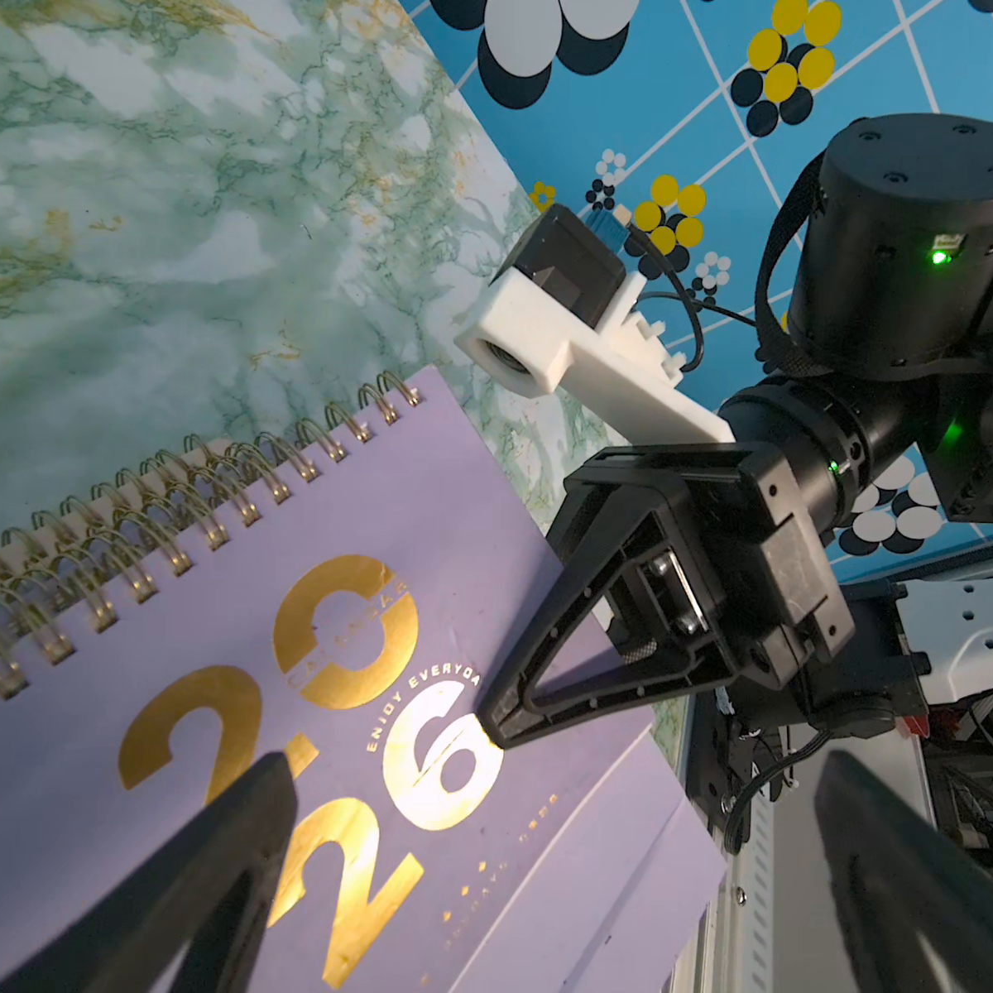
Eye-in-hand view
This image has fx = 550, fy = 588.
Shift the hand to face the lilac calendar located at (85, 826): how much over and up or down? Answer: 9.9 centimeters to the left and 3.1 centimeters down in the gripper's frame.
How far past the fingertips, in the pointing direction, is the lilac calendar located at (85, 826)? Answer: About 1.2 centimeters.
